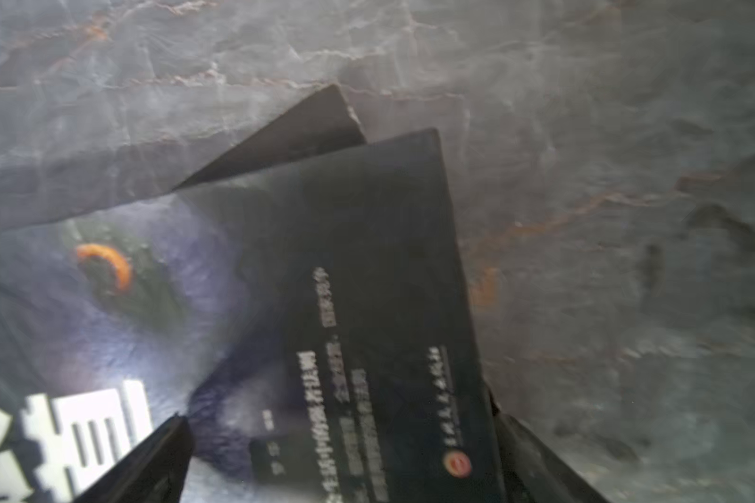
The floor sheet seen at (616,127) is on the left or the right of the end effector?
Right
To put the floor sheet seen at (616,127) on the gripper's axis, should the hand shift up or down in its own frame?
Up
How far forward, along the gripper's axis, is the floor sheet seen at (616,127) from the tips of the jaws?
4.6 cm
